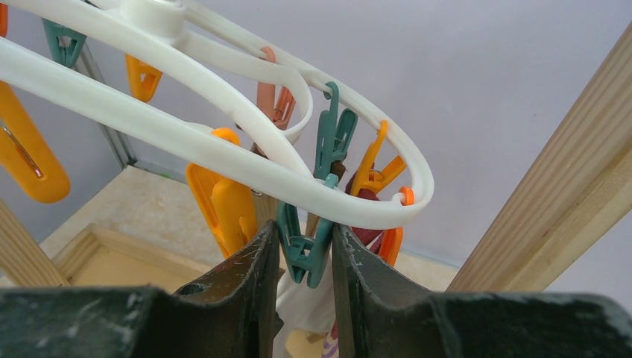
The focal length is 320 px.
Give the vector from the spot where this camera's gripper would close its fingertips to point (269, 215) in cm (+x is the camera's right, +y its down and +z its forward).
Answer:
(-1.7, -0.5, -0.3)

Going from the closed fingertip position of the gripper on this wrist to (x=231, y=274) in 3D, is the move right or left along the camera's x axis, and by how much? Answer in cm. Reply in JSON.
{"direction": "left", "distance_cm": 1.8}

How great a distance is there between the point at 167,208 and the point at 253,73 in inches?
23.07

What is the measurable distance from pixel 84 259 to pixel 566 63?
30.28 inches

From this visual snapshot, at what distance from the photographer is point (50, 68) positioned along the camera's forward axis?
8.8 cm

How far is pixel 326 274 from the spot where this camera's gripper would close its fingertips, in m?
0.03

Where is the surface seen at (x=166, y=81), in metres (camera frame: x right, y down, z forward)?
(-0.276, -0.184, 0.591)

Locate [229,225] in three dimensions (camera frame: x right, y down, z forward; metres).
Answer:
(-0.034, 0.017, 0.127)

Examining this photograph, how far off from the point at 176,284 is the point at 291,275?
48.1 cm

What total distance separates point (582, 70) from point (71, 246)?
2.533 ft

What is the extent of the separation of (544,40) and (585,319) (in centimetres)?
43.5

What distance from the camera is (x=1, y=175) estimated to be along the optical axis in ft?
1.79

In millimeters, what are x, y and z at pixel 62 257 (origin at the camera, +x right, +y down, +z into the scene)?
(-415, 125, 520)

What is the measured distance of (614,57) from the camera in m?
0.12

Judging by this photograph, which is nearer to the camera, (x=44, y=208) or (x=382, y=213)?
(x=382, y=213)

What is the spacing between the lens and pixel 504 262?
0.16 m

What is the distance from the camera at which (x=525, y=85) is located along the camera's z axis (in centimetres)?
39.4

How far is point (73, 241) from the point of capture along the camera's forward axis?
0.54 metres

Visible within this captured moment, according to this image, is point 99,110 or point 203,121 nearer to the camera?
point 99,110

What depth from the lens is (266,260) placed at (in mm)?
94

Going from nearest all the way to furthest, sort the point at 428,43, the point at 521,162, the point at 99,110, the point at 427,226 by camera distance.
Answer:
1. the point at 99,110
2. the point at 428,43
3. the point at 521,162
4. the point at 427,226

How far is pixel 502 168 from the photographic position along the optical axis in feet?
1.54

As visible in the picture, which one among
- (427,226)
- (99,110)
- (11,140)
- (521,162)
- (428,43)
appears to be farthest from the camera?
(427,226)

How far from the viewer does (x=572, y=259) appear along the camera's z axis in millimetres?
129

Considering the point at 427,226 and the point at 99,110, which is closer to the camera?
the point at 99,110

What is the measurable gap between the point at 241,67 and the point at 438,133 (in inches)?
14.92

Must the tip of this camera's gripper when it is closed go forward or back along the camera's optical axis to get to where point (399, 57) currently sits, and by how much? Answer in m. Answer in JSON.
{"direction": "forward", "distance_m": 0.275}
